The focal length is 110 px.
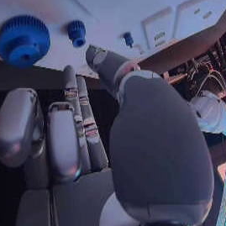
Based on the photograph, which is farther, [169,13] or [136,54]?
[136,54]

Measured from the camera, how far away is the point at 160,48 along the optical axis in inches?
10.51

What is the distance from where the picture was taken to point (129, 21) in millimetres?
141

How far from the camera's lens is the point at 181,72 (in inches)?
56.38

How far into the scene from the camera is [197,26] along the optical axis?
19.6 centimetres

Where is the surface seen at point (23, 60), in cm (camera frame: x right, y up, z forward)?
(-9.6, 4.4, 9.2)

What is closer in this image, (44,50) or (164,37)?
(44,50)

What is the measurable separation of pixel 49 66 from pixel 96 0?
12.8 centimetres

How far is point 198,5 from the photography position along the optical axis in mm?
122

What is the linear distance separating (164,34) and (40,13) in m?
0.217

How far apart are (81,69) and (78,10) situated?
0.135 metres

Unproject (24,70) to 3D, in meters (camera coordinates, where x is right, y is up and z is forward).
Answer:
(-0.151, 0.056, 0.153)

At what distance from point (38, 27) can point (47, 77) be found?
5.76 inches

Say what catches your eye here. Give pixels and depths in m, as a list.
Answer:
- gear (23, 39): 0.078 m

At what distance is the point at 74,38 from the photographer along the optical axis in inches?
4.26

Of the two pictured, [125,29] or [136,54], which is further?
[136,54]

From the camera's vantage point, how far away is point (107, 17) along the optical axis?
0.120 m

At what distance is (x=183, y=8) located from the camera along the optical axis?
12.9 centimetres
